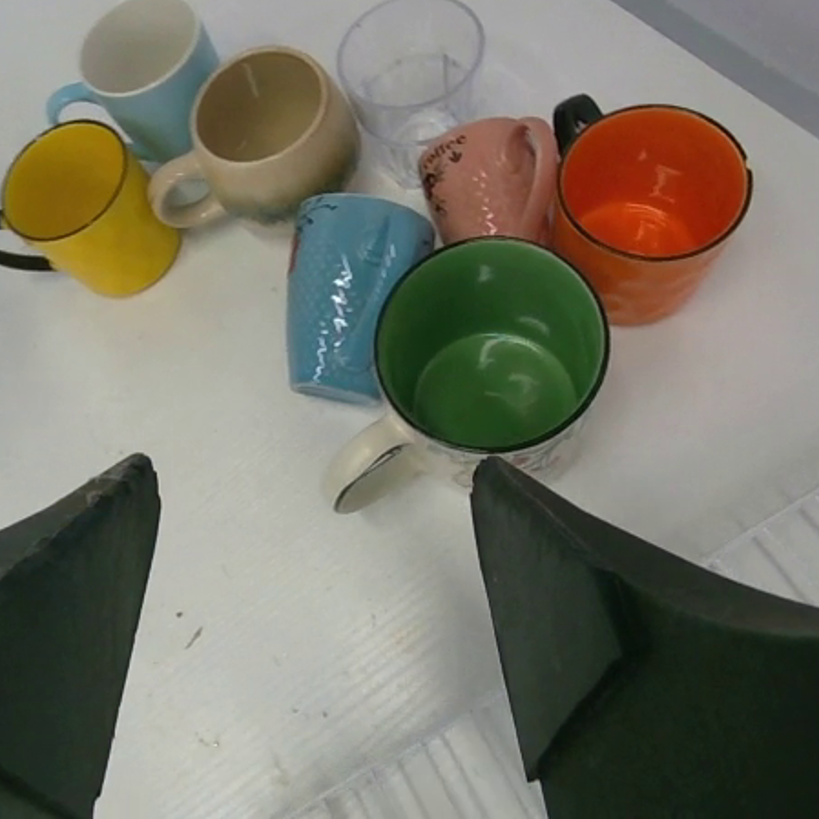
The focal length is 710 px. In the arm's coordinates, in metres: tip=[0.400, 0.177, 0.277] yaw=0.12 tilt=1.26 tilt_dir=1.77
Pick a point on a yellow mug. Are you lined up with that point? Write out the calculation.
Yellow mug: pixel (73, 197)
Spot straight below the gripper: (432, 587)
Error right in the image: about -0.216 m
Error up in the image: about 0.246 m
Image right, in the arm's axes = (cos(yaw), sin(yaw)) = (cos(0.12), sin(0.12)) = (0.993, 0.120)
Image up, in the arm's axes = (-sin(yaw), cos(yaw)) = (-0.120, 0.993)
Move = error right * image right + error up * image up = -0.216 * (0.993, 0.120) + 0.246 * (-0.120, 0.993) = (-0.244, 0.218) m
New position = tip + move = (0.400, 0.177) + (-0.244, 0.218) = (0.156, 0.395) m
Length of the move = sqrt((-0.244)^2 + 0.218^2) = 0.327 m
Lined up (within 0.02 m)? 0.327 >= 0.02, so no
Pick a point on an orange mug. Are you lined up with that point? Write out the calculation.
Orange mug: pixel (653, 176)
Spot straight below the gripper: (432, 587)
Error right in the image: about 0.136 m
Error up in the image: about 0.207 m
Image right, in the arm's axes = (cos(yaw), sin(yaw)) = (cos(0.12), sin(0.12)) = (0.993, 0.120)
Image up, in the arm's axes = (-sin(yaw), cos(yaw)) = (-0.120, 0.993)
Move = error right * image right + error up * image up = 0.136 * (0.993, 0.120) + 0.207 * (-0.120, 0.993) = (0.110, 0.222) m
New position = tip + move = (0.400, 0.177) + (0.110, 0.222) = (0.510, 0.399) m
Length of the move = sqrt(0.110^2 + 0.222^2) = 0.248 m
Lined up (within 0.02 m)? 0.248 >= 0.02, so no
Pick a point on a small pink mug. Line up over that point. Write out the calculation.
Small pink mug: pixel (487, 172)
Spot straight below the gripper: (432, 587)
Error right in the image: about 0.049 m
Error up in the image: about 0.211 m
Image right, in the arm's axes = (cos(yaw), sin(yaw)) = (cos(0.12), sin(0.12)) = (0.993, 0.120)
Image up, in the arm's axes = (-sin(yaw), cos(yaw)) = (-0.120, 0.993)
Move = error right * image right + error up * image up = 0.049 * (0.993, 0.120) + 0.211 * (-0.120, 0.993) = (0.023, 0.215) m
New position = tip + move = (0.400, 0.177) + (0.023, 0.215) = (0.423, 0.392) m
Length of the move = sqrt(0.023^2 + 0.215^2) = 0.216 m
Lined up before the move (within 0.02 m)? 0.216 >= 0.02, so no
